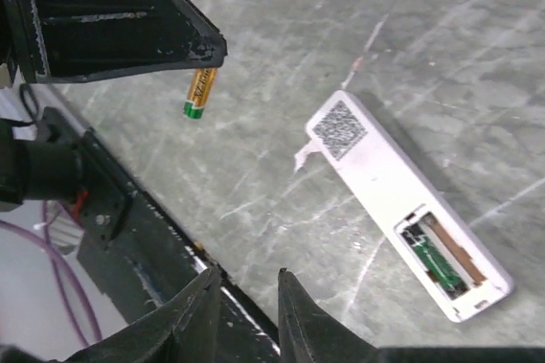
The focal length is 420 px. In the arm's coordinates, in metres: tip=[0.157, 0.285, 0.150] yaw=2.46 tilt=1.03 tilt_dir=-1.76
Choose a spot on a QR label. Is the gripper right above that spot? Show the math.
QR label: pixel (338, 129)
Spot straight below the gripper: (393, 253)
Offset right in the picture ≈ -0.026 m
Offset up in the picture ≈ 0.076 m
Picture right, in the arm's axes = (cos(yaw), sin(yaw)) = (cos(2.46), sin(2.46)) = (-0.777, 0.630)
Picture up, in the arm's axes = (-sin(yaw), cos(yaw)) = (-0.630, -0.777)
Move = offset right · picture right + offset up · picture up = -0.026 · (-0.777, 0.630) + 0.076 · (-0.630, -0.777) = (-0.028, -0.075) m
New position = tip + move = (0.157, 0.285) + (-0.028, -0.075) = (0.129, 0.210) m
Length of the move = √((-0.028)² + (-0.075)²) = 0.080 m
Lined up (within 0.02 m)? 0.080 ≥ 0.02, so no
